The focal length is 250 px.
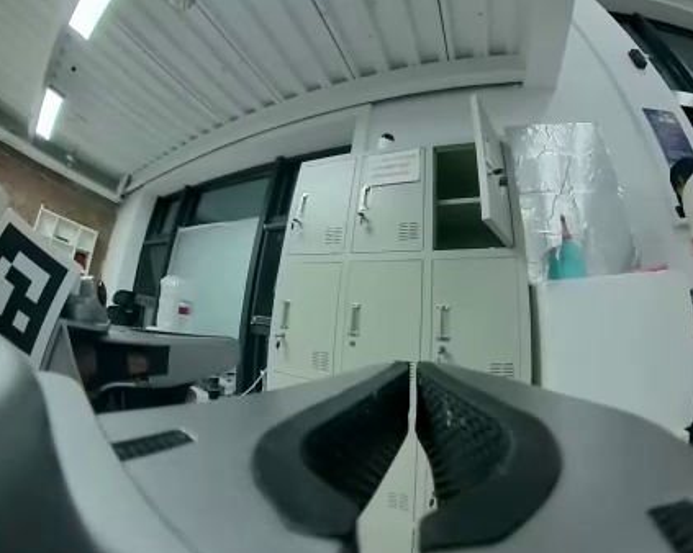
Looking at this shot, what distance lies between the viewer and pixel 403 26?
1.088 metres

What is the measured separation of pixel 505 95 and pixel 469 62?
14.17 inches

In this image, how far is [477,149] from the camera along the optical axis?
0.509m

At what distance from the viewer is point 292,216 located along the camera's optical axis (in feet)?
3.460

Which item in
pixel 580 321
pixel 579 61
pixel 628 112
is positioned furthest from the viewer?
pixel 579 61

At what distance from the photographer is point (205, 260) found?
8.426 ft

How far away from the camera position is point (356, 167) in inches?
37.66

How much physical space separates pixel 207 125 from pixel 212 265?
147.8 cm

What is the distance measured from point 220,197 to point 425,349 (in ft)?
9.287

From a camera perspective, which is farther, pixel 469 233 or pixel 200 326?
pixel 200 326

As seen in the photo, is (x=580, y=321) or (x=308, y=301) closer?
(x=580, y=321)

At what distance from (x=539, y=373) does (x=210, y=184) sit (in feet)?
11.422

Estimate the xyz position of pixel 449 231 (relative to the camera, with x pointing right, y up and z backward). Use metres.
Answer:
(0.452, 0.195, -1.012)

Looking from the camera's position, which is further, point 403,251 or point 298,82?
point 298,82

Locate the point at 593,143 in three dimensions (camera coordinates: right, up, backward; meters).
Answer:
(0.951, 0.510, -0.568)

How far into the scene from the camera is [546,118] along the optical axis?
99.2 centimetres

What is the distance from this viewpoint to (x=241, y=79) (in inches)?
66.89

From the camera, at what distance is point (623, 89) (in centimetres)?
70.3

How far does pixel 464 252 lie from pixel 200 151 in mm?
2978

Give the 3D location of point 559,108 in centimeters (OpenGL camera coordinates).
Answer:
(129.6, 104.8, -95.2)

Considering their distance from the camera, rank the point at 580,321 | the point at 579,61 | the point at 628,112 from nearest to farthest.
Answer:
the point at 580,321, the point at 628,112, the point at 579,61

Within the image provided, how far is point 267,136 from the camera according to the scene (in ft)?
6.699

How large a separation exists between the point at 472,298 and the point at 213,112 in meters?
2.815
